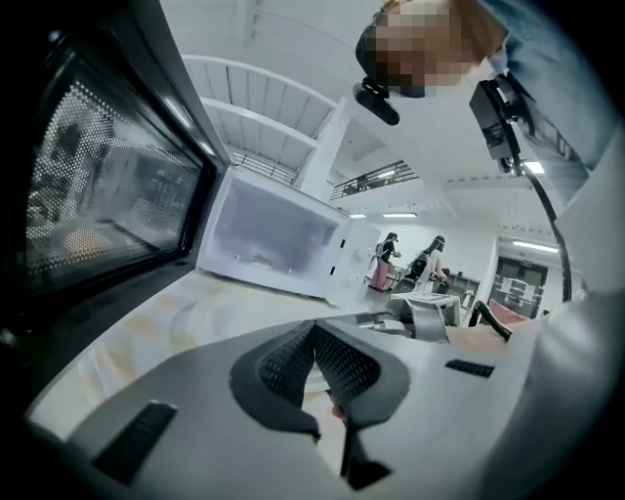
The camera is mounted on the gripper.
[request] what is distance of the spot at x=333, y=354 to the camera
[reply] approximately 8.1 centimetres
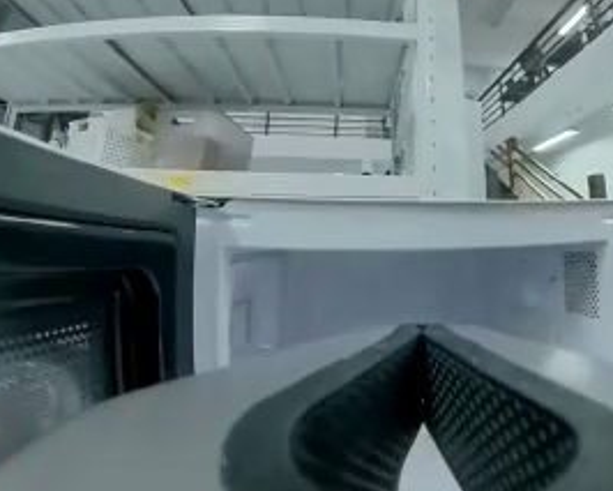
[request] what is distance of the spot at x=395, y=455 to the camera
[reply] approximately 10.2 centimetres
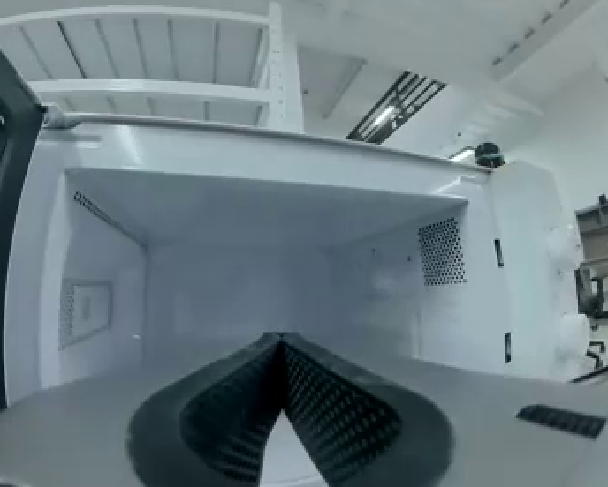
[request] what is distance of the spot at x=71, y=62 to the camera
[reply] approximately 83.9 centimetres
